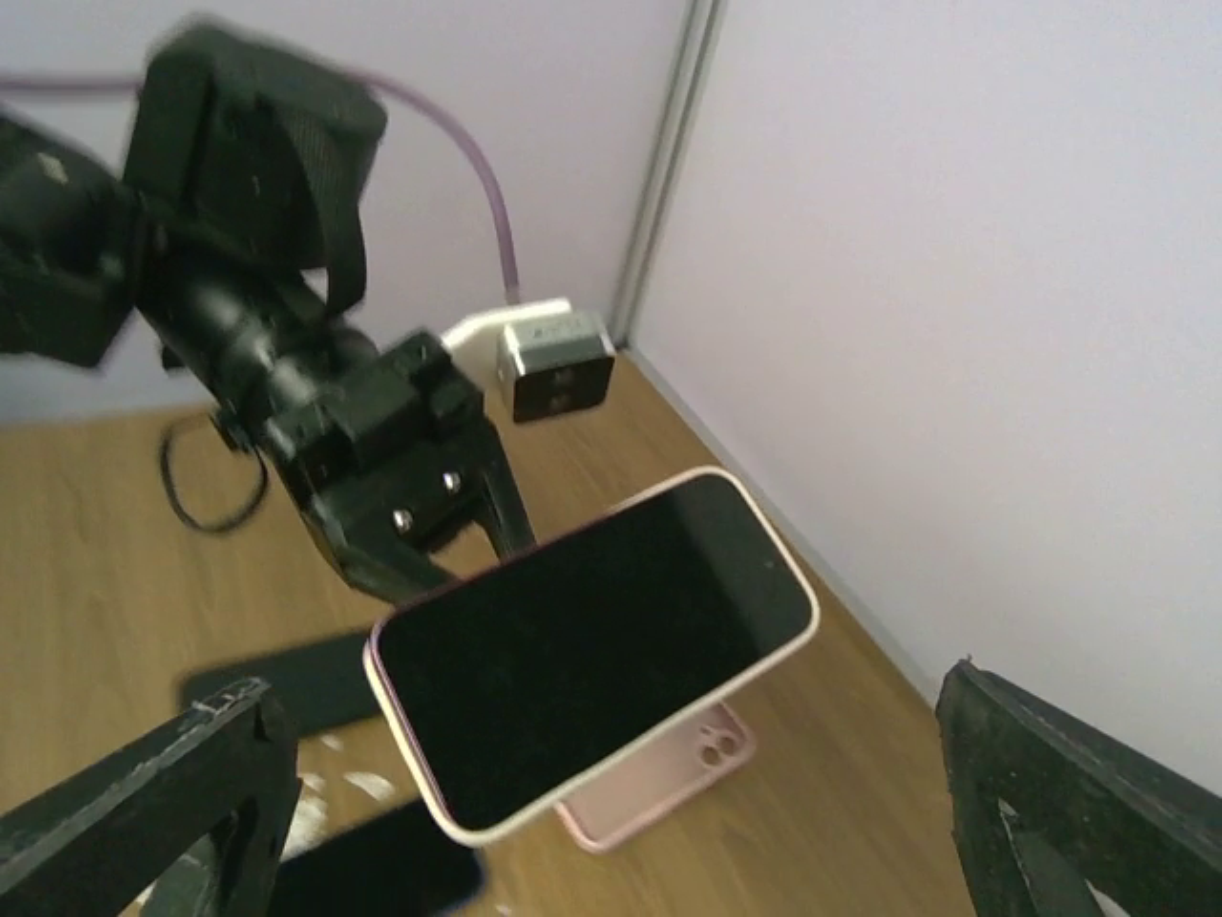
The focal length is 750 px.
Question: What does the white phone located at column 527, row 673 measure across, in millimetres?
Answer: approx. 71 mm

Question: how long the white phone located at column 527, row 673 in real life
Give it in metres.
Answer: approx. 0.150 m

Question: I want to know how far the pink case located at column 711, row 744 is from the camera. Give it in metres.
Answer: approx. 0.543 m

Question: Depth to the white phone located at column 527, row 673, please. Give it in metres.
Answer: approx. 0.231 m

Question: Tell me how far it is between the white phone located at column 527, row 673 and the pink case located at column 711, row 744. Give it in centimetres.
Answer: approx. 35.5 cm

